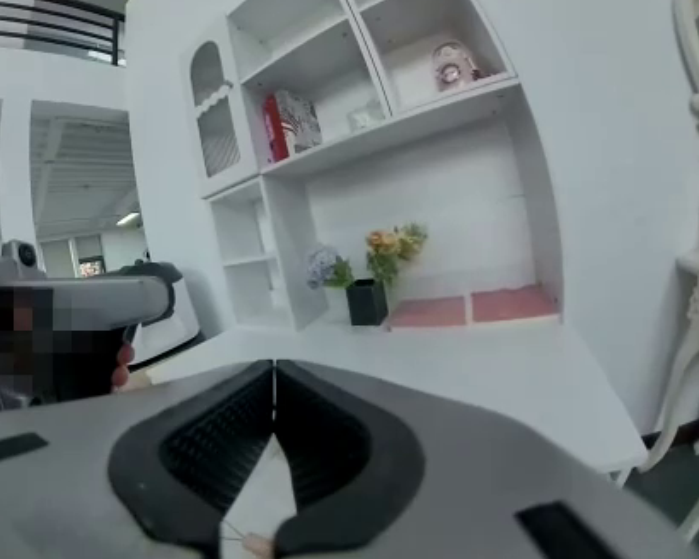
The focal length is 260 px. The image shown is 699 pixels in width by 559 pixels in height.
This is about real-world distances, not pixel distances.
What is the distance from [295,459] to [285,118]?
812 mm

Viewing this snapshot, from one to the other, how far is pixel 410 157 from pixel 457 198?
186mm

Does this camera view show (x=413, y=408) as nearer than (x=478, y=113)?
Yes

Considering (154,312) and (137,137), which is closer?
(154,312)

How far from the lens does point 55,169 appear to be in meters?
1.534

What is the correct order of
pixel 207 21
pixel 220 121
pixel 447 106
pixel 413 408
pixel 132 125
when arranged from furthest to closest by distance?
pixel 132 125
pixel 207 21
pixel 220 121
pixel 447 106
pixel 413 408

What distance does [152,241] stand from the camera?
1.406 m

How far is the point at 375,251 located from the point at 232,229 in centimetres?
54.4

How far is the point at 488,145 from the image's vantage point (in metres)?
0.657

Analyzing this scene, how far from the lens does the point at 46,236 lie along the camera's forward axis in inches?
114.23

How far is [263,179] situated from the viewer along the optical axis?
0.678 m

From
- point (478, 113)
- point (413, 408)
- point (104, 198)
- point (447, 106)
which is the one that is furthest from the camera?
point (104, 198)

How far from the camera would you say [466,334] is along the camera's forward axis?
1.936 feet

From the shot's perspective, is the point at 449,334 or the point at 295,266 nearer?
the point at 449,334

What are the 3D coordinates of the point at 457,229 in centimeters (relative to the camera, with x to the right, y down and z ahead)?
(32.2, -13.8, 75.7)

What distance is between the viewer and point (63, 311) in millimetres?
77

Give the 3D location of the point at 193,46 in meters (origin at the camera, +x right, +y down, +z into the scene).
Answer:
(-0.543, -0.869, 0.596)

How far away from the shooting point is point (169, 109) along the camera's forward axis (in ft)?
3.404

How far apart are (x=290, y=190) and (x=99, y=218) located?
5.467 meters

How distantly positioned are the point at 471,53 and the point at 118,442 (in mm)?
875

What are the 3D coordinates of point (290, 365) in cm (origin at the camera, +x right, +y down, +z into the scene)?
(-2.4, 3.7, 10.8)

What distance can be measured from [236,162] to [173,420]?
0.804 meters

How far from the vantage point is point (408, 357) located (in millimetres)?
564
